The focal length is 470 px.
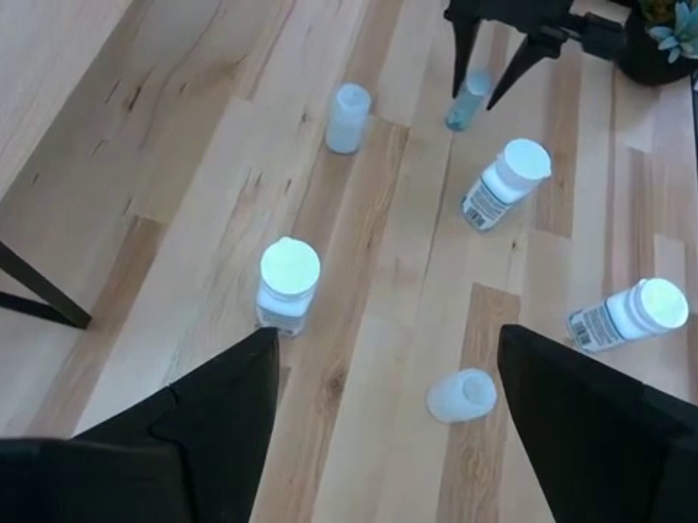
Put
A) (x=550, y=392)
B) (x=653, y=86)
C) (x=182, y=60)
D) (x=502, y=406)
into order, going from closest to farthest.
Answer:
(x=550, y=392)
(x=502, y=406)
(x=182, y=60)
(x=653, y=86)

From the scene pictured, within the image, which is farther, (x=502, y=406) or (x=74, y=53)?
(x=502, y=406)

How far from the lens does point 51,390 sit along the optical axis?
1.082 ft

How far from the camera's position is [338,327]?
1.253ft

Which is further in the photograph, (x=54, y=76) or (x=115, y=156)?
(x=115, y=156)

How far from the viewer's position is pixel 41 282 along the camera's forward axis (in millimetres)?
276

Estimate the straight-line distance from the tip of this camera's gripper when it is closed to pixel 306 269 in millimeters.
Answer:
200

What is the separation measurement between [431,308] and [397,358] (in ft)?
0.174

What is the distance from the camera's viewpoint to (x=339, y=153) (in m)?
0.447

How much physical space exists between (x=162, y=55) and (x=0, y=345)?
0.297 meters

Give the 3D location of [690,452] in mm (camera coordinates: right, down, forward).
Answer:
(40, 22, 54)

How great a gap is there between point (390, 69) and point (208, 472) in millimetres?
498

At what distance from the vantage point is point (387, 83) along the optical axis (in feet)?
1.614

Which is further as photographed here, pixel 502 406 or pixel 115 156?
pixel 115 156

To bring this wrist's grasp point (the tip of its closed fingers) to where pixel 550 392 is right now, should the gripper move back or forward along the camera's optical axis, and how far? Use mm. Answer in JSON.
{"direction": "back", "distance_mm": 26}

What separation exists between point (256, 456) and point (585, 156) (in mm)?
513

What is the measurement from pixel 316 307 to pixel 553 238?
23.8 centimetres

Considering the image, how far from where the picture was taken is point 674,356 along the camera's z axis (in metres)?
0.421

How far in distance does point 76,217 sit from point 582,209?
463 mm

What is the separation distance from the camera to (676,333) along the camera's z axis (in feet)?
1.414

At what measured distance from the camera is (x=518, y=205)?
45.8 centimetres

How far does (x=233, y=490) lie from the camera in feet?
0.245

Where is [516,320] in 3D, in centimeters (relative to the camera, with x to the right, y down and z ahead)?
(14.6, 5.1, 41.0)

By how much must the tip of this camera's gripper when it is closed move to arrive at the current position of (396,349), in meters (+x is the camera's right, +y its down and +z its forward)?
(0.029, 0.051, 0.273)

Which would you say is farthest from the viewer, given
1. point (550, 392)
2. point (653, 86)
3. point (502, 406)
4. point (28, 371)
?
point (653, 86)

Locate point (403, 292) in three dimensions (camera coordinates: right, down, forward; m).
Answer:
(0.046, 0.027, 0.403)

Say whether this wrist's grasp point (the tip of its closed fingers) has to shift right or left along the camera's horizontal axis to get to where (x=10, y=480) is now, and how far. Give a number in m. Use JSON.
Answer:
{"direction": "left", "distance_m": 0.036}
